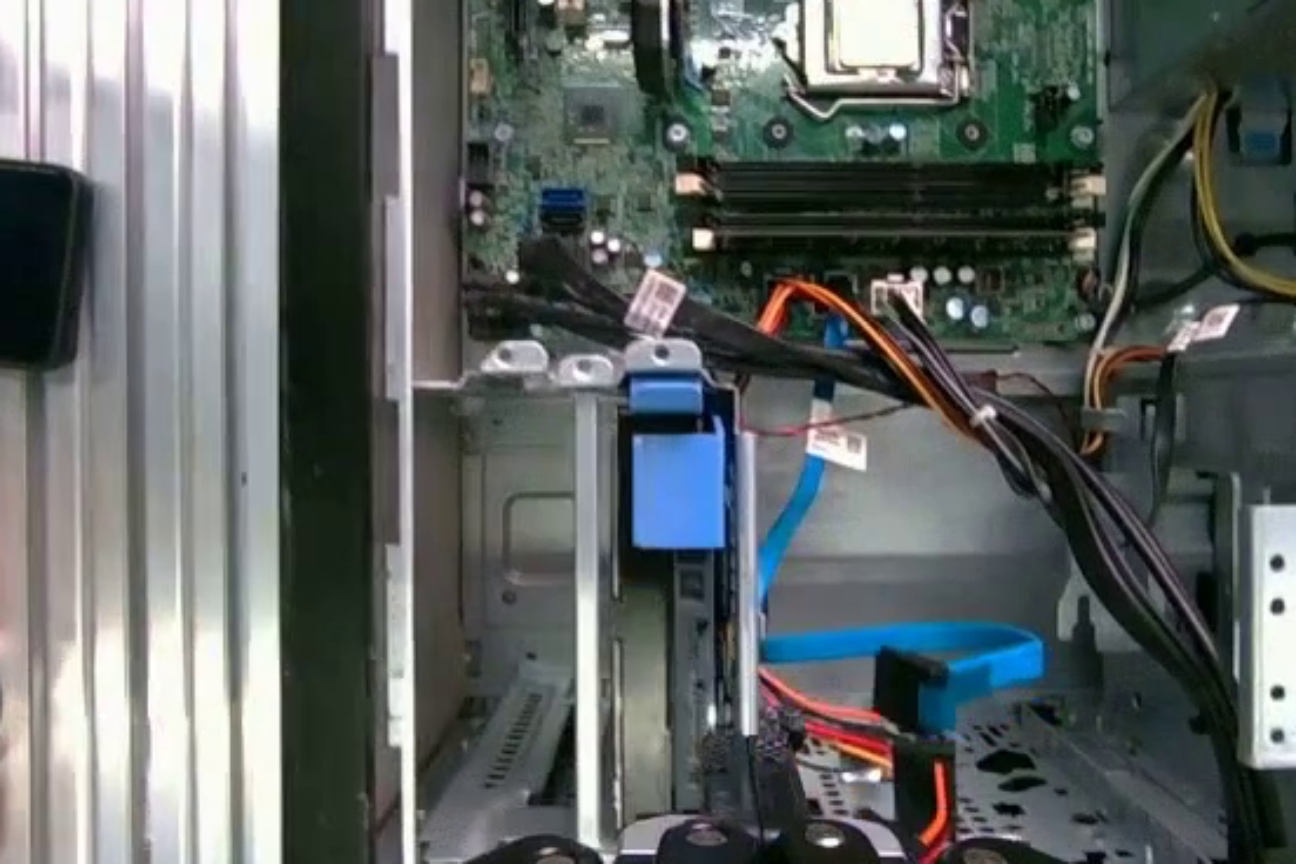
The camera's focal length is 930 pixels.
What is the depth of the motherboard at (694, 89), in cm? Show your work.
True size ≈ 24.1 cm
Edges: (468, 89), (1095, 89)
Apparent size = 1095 − 468 = 627 px
Depth = focal length × true size / apparent size = 930 × 24.1 / 627 = 35.7 cm
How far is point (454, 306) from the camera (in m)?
0.345
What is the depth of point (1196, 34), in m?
0.307
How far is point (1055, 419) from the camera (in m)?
0.363
